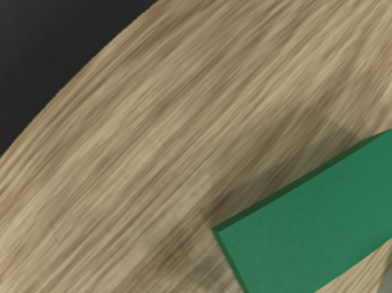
Query: What's the camera's distance to the block at 322,223?
(A) 18.5 centimetres (B) 29.5 centimetres
Result: A
Query: Can you tell if the surface at 282,9 is more than 10 centimetres away from the camera?
(A) No (B) Yes
Result: B
Query: How much distance separates the camera from the surface at 164,30?
(A) 45.6 centimetres (B) 14.0 centimetres (C) 82.3 centimetres (D) 25.3 centimetres
Result: D
Query: How far does the camera sit from the surface at 117,50?
(A) 24.7 centimetres (B) 14.6 centimetres
Result: A
Query: The surface at 183,56 closer than 40 centimetres to the lens?
(A) Yes (B) No
Result: A
